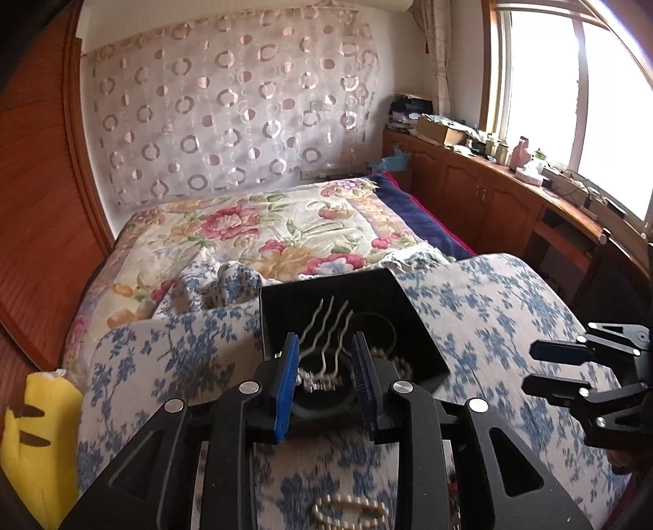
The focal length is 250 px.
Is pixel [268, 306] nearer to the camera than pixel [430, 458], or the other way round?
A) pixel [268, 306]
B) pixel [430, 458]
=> B)
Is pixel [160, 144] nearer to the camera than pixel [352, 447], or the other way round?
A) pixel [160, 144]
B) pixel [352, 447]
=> B)
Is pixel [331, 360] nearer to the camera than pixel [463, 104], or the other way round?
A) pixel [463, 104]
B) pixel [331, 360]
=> B)
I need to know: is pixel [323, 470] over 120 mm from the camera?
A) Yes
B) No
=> A)
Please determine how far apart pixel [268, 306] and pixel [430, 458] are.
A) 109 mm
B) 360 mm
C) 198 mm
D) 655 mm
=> C)
